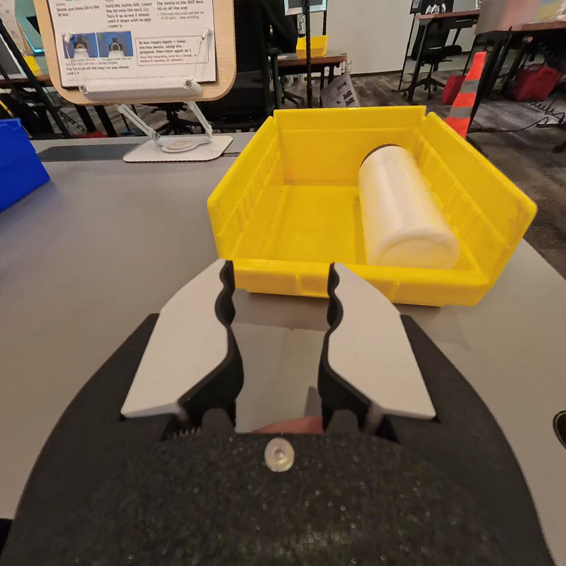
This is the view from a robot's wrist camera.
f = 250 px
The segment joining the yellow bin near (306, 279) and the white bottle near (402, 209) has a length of 11 cm.
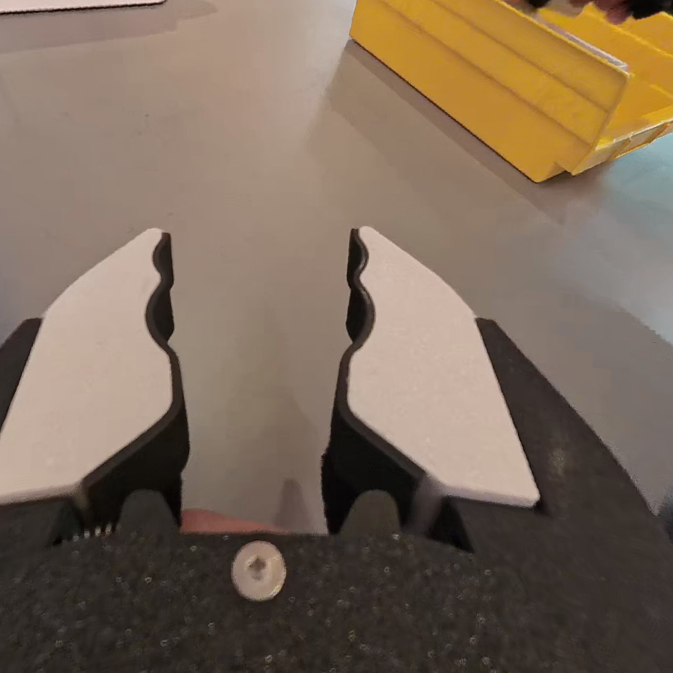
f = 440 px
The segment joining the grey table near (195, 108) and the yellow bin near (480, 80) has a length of 25 cm.
